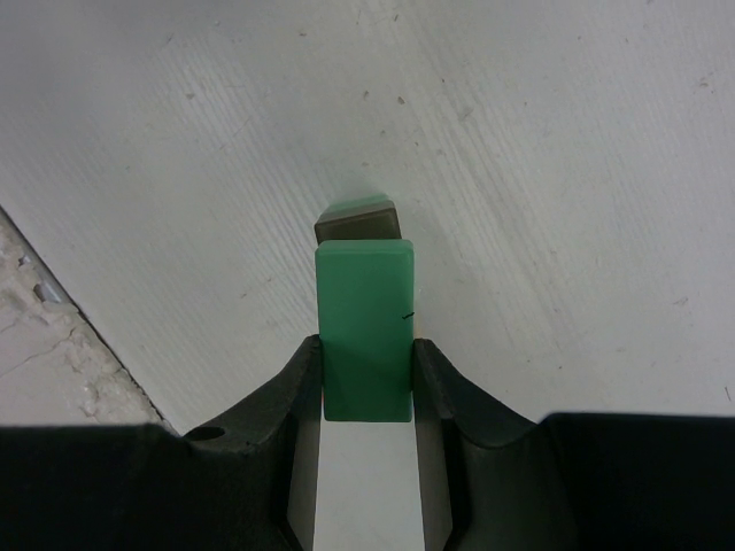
Determine whether the pale green rectangular block at (365, 327) is wider than 2 inches. Answer yes or no.
no

How far is the pale green rectangular block at (365, 327) to the small brown-topped block at (358, 222)? Answer in inches.
roughly 1.5 inches

How far does the pale green rectangular block at (365, 327) extend at its longest? Answer in inches.
Around 2.3 inches long.

What's the camera depth reading for the small brown-topped block at (358, 222)? Answer in inches.
I'd estimate 6.0 inches.

